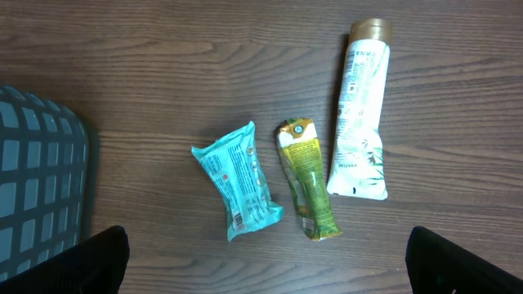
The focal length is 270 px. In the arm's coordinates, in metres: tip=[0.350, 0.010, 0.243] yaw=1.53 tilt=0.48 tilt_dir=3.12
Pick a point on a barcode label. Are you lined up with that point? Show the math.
Barcode label: at (239, 220)
Where the gripper would land: (263, 180)
Error right in the picture ≈ -0.029 m
Error up in the picture ≈ -0.048 m
Picture right, in the arm's axes = (cos(yaw), sin(yaw)) = (cos(1.53), sin(1.53)) = (0.041, 0.999)
Picture up, in the arm's axes = (-sin(yaw), cos(yaw)) = (-0.999, 0.041)
Move = error right * picture right + error up * picture up = -0.029 * (0.041, 0.999) + (-0.048) * (-0.999, 0.041) = (0.047, -0.031) m
Target = tip + move = (0.350, 0.010) + (0.047, -0.031) = (0.397, -0.021) m
Distance to move = sqrt(0.047^2 + (-0.031)^2) = 0.056 m
Lined up (within 0.02 m)? 0.056 >= 0.02, so no
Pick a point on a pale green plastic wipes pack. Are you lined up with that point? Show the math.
Pale green plastic wipes pack: at (227, 159)
Where the gripper would land: (263, 180)
Error right in the picture ≈ -0.043 m
Error up in the picture ≈ 0.025 m
Picture right, in the arm's axes = (cos(yaw), sin(yaw)) = (cos(1.53), sin(1.53)) = (0.041, 0.999)
Picture up, in the arm's axes = (-sin(yaw), cos(yaw)) = (-0.999, 0.041)
Move = error right * picture right + error up * picture up = -0.043 * (0.041, 0.999) + 0.025 * (-0.999, 0.041) = (-0.027, -0.042) m
Target = tip + move = (0.350, 0.010) + (-0.027, -0.042) = (0.323, -0.032) m
Distance to move = sqrt((-0.027)^2 + (-0.042)^2) = 0.050 m
Lined up (within 0.02 m)? 0.050 >= 0.02, so no
